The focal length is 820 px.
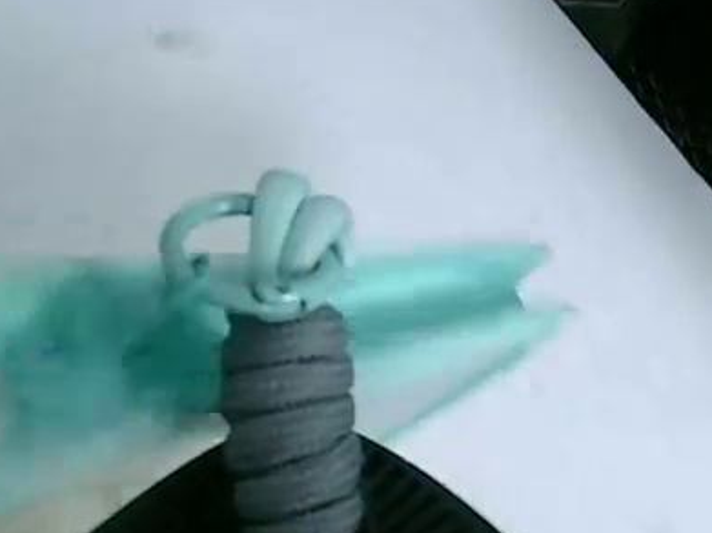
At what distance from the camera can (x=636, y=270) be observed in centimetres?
42.0

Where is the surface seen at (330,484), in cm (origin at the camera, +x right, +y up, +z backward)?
(-0.3, -2.8, -10.5)

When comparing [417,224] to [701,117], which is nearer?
[417,224]

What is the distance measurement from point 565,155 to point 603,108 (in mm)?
42

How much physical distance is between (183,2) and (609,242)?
0.243 metres

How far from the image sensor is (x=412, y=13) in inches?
17.50

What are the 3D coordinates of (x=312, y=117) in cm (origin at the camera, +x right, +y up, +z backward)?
(-2.1, 7.2, -40.2)

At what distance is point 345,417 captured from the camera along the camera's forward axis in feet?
0.354

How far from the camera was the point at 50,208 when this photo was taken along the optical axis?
34.8 cm

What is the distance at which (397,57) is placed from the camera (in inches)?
16.96

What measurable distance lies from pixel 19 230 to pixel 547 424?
0.245m

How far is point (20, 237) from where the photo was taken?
1.113 ft

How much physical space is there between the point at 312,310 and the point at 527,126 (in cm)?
35.1

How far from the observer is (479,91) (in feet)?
1.433

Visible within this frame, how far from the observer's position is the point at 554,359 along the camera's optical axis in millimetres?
386

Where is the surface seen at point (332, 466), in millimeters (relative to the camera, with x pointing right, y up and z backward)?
(-3, -26, -106)

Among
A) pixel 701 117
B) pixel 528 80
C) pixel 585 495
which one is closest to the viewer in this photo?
pixel 585 495

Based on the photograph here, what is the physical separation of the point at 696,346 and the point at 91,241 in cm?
29.3

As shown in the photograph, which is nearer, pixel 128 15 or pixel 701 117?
pixel 128 15

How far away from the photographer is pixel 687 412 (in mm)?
395

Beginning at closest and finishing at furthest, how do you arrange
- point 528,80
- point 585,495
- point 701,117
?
point 585,495, point 528,80, point 701,117
